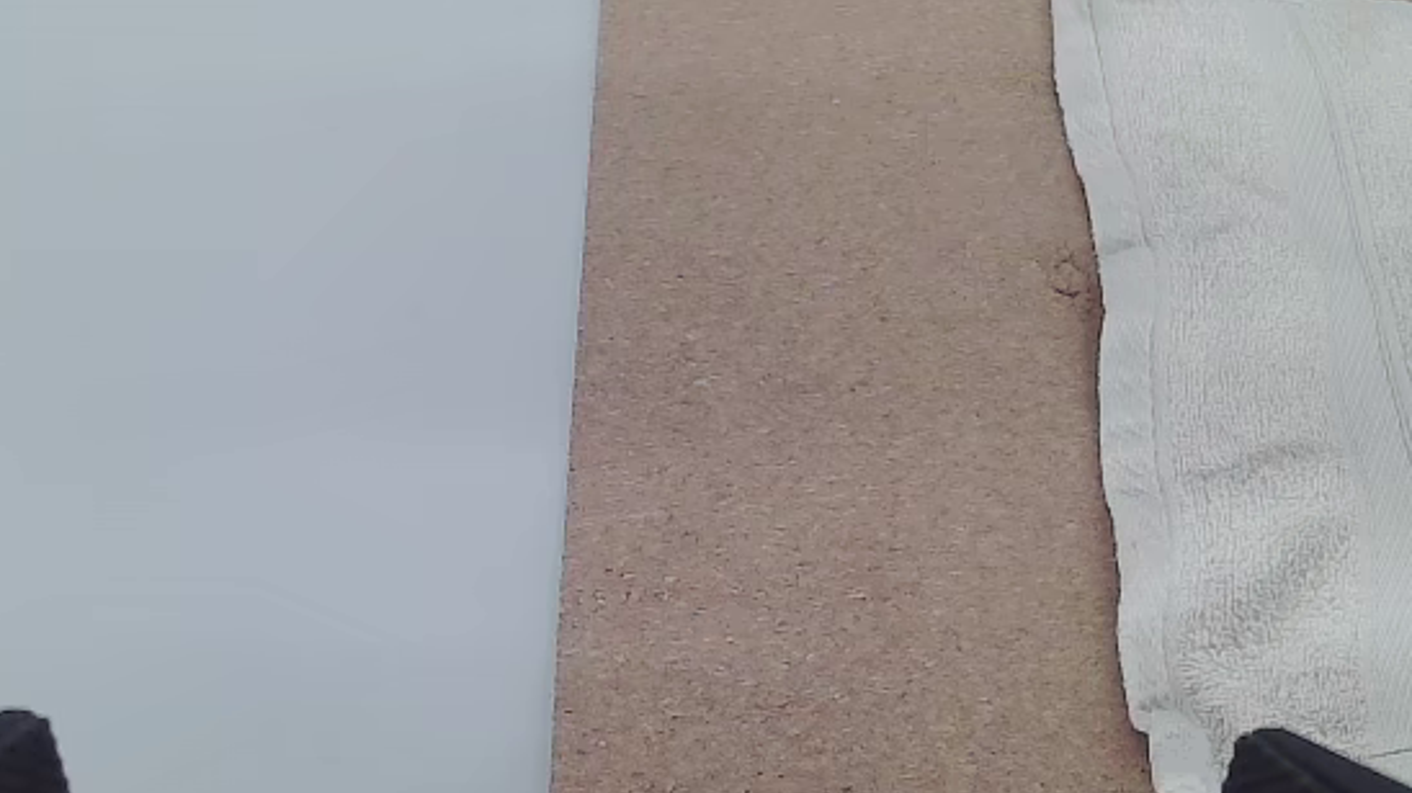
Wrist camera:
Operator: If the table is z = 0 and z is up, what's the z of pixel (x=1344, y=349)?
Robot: 0.000m.
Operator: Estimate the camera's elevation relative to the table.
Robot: 0.280m.
